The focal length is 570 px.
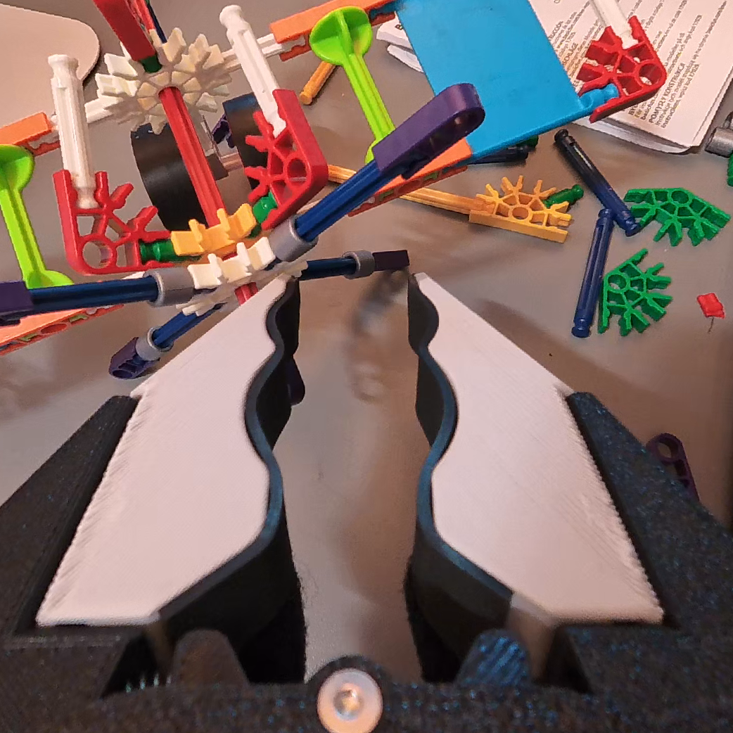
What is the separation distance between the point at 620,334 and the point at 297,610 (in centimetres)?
14.2

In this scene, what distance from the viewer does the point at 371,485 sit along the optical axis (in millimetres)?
187

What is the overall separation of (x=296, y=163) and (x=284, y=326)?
0.131 feet

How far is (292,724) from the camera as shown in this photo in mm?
51

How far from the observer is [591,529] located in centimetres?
7.3

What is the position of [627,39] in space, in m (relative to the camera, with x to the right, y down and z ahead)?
(0.075, -0.095, 0.159)

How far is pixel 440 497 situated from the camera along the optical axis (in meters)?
0.077

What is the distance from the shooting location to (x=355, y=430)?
19.5 centimetres

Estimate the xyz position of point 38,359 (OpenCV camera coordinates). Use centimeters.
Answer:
(-12.4, -0.3, 21.3)

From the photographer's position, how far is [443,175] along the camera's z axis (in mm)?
157

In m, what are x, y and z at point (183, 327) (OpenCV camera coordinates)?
(-0.052, -0.011, 0.160)

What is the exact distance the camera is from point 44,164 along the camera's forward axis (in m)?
0.252

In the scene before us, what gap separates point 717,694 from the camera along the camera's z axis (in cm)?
5.7

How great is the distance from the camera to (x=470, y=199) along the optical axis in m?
0.229
